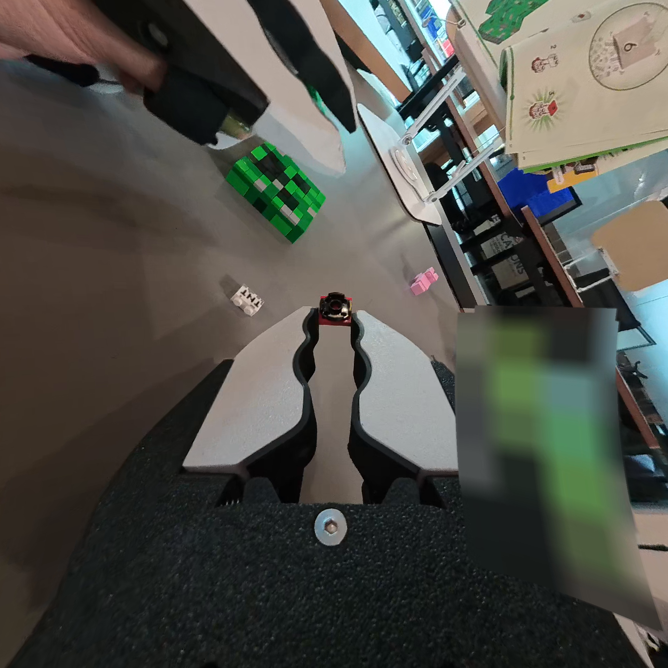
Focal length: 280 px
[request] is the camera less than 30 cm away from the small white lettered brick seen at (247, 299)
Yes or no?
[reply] yes
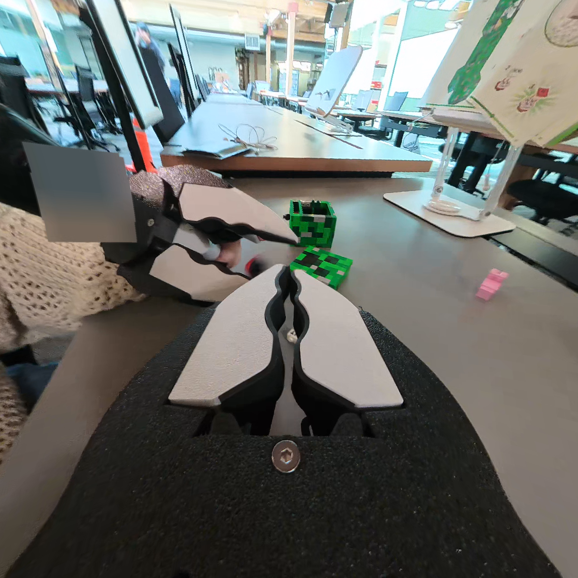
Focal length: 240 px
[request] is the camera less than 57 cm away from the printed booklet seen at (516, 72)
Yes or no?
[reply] yes
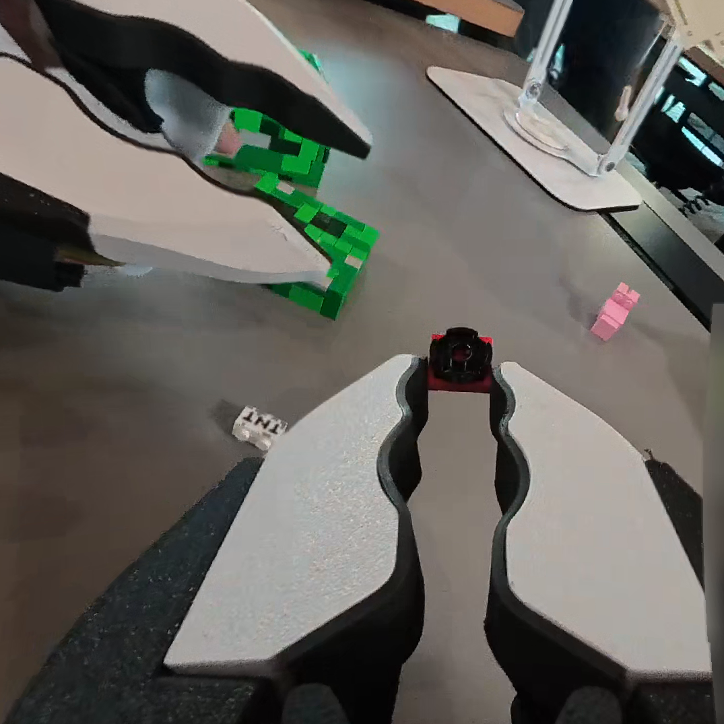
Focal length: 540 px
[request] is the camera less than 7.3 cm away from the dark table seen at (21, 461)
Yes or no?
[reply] no
